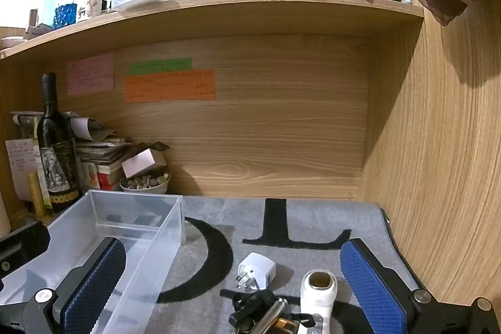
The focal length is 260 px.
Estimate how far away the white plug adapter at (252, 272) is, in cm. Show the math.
Physical size ≈ 4.4 cm
Edge pixels: (237, 268), (274, 278)
Apparent size = sqrt((274 - 237)^2 + (278 - 268)^2) = 38 px
Distance from the camera = focal length * physical size / apparent size = 260 * 4.4 / 38 = 30.1 cm
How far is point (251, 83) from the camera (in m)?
0.489
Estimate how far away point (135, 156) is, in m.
0.491
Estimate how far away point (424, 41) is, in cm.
23.2
